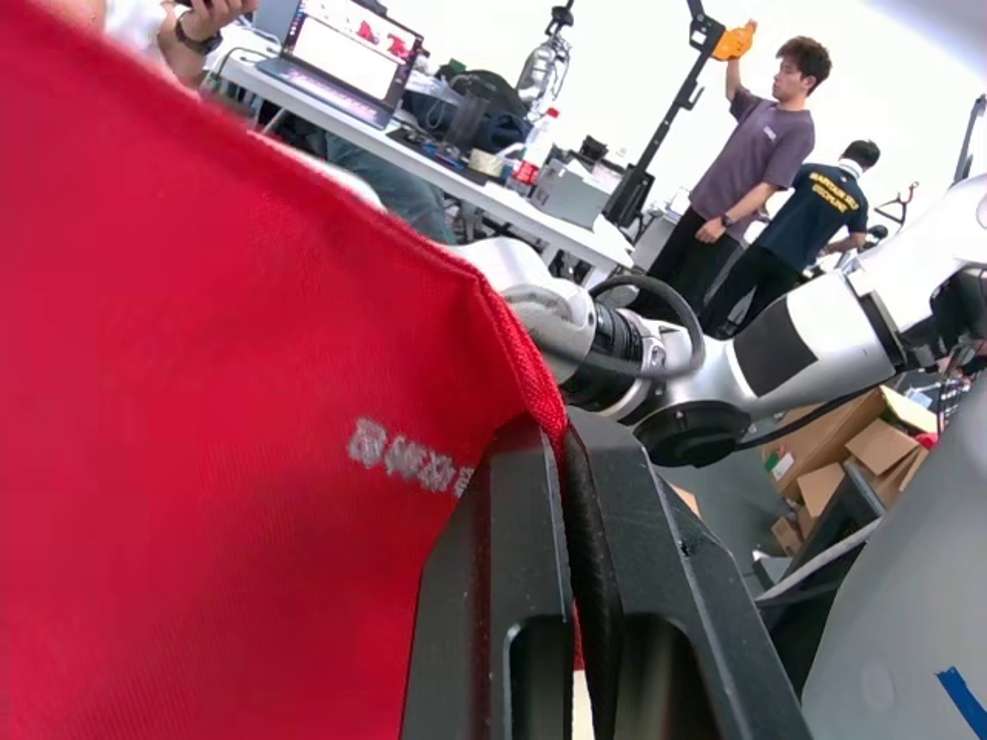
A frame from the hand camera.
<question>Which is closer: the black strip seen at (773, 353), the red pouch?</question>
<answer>the red pouch</answer>
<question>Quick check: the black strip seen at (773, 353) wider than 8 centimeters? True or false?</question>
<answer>false</answer>
